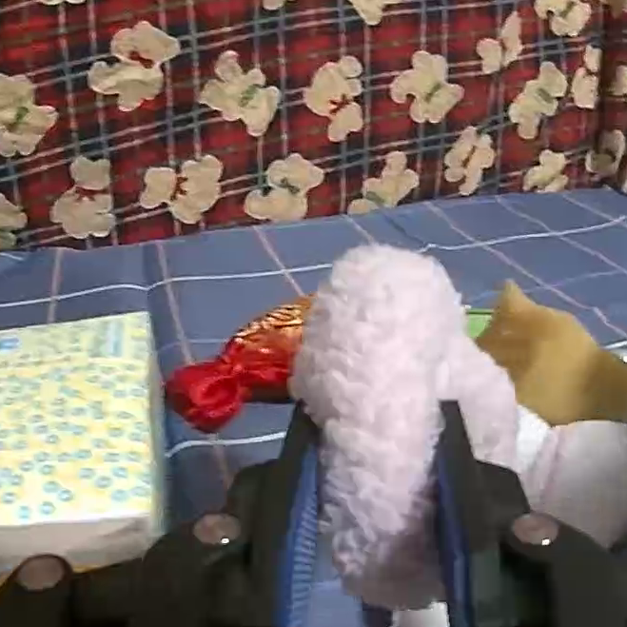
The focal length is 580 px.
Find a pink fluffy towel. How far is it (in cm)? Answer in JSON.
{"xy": [393, 392], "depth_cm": 10.4}
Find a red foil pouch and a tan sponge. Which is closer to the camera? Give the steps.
Red foil pouch: pixel (240, 374), depth ≈ 27.3 cm
Tan sponge: pixel (545, 363), depth ≈ 21.3 cm
Compare the depths: 21.3 < 27.3
Closer to the camera: tan sponge
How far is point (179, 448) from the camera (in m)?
0.248
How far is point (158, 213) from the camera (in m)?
0.497
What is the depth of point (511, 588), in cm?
7.0
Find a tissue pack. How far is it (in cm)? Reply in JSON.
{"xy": [49, 440], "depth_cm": 16.9}
